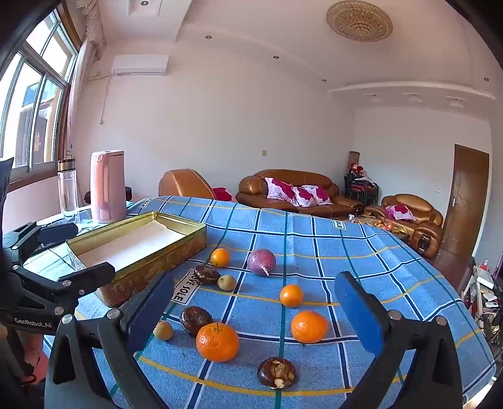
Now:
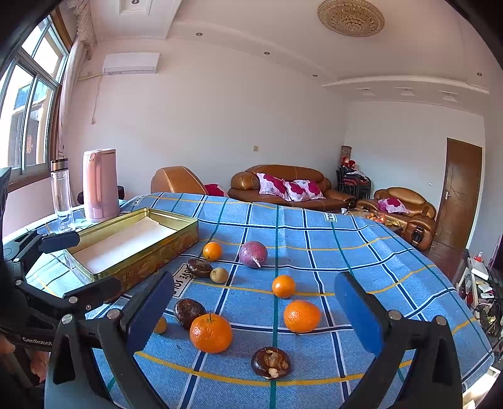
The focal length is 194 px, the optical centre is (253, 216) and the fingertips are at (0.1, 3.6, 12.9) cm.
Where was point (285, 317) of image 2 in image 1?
[293, 327]
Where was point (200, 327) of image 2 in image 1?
[206, 336]
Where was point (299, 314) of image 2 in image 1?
[306, 324]
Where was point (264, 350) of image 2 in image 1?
[270, 361]
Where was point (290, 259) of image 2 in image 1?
[298, 267]
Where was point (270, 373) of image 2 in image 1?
[276, 384]
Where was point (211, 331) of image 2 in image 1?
[218, 341]
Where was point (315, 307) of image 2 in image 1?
[322, 317]
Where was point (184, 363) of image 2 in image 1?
[189, 371]
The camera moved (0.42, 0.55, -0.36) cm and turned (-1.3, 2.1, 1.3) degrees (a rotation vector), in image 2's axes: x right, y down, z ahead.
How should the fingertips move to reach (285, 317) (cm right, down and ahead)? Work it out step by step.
In image 1: (293, 327)
Lens distortion: too large to triangulate
Depth ≈ 20.9 cm
Right of the camera ≈ 3.9 cm
Down from the camera ≈ 12.2 cm
Offset = (right, down, depth) − fingertips = (3.9, 12.2, 20.9) − (0.1, 3.6, 12.9) = (3.8, 8.6, 8.0) cm
Between the fingers? no
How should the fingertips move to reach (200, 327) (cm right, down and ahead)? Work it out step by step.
In image 1: (206, 336)
Lens distortion: too large to triangulate
Depth ≈ 16.9 cm
Right of the camera ≈ -5.5 cm
Down from the camera ≈ 11.3 cm
Offset = (right, down, depth) − fingertips = (-5.5, 11.3, 16.9) − (0.1, 3.6, 12.9) = (-5.6, 7.7, 4.0) cm
Between the fingers? no
